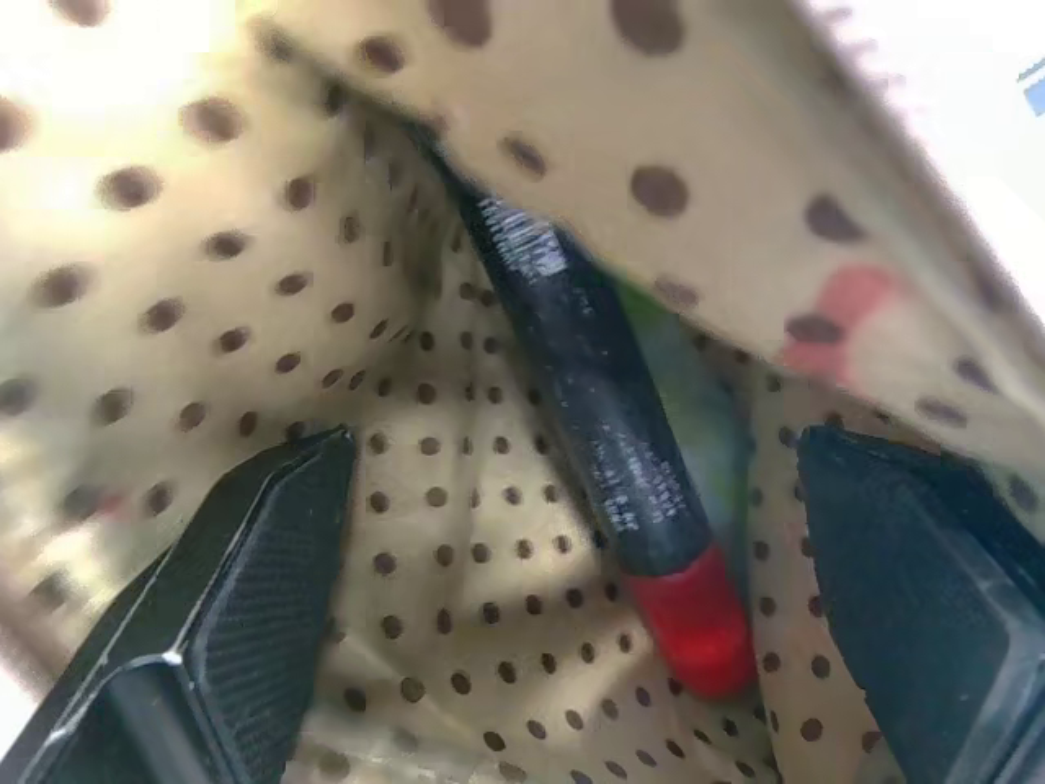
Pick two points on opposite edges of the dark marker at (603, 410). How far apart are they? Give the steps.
Real size ≈ 1.9 cm
Edges: (556, 432), (655, 388)
Size in the image = sqrt((655 - 556)^2 + (432 - 388)^2) = 108 px
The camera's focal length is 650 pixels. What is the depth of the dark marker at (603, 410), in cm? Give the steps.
Distance from the camera = focal length * real size / size in the image = 650 * 1.9 / 108 = 11.4 cm
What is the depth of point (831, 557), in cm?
9.0
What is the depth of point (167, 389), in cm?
7.5
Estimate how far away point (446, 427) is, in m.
0.118
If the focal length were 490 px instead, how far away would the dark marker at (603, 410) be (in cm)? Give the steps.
Distance from the camera = focal length * real size / size in the image = 490 * 1.9 / 108 = 8.6 cm
